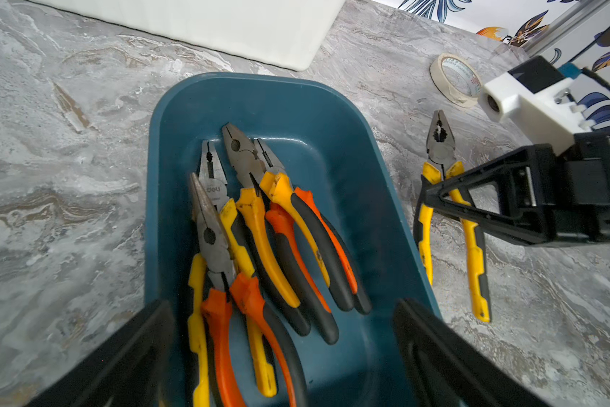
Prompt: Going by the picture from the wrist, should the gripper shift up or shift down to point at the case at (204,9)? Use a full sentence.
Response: For the fingers to point right at the case at (204,9), the wrist-cam view says move up.

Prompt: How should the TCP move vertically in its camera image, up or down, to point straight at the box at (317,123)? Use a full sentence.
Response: Pointing the TCP at the box at (317,123) means moving it in the image up.

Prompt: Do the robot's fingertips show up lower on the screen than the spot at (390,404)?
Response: No.

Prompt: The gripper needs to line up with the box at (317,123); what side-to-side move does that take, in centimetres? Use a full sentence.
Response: I need to move sideways to line up with the box at (317,123), and the move is 3.2 cm right.

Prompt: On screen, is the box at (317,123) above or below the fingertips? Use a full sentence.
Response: The box at (317,123) appears above the fingertips in the picture.

